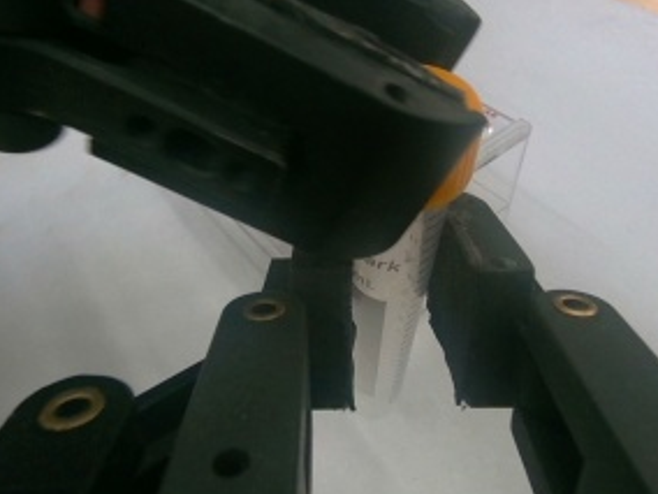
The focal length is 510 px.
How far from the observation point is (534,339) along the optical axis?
7.1cm

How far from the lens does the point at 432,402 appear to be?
0.19 metres

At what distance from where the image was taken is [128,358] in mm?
209

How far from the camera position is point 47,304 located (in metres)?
0.23

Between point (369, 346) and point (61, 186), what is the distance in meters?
0.24

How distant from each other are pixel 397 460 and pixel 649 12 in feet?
1.28

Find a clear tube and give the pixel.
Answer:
[399,307]

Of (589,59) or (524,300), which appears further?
(589,59)

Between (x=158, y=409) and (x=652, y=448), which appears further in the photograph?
(x=158, y=409)

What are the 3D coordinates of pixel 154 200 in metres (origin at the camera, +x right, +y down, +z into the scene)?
(-0.091, -0.024, 0.269)

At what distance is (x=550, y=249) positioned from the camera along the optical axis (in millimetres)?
230

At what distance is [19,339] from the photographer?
21.8 cm

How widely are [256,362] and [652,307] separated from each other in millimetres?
206

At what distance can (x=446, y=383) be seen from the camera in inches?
7.57

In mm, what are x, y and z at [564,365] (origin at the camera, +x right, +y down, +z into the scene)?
(29, 15, 61)

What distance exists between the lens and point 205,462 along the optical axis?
49 mm

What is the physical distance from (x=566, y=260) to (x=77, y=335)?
0.711 feet

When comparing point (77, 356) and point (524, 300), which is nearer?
point (524, 300)
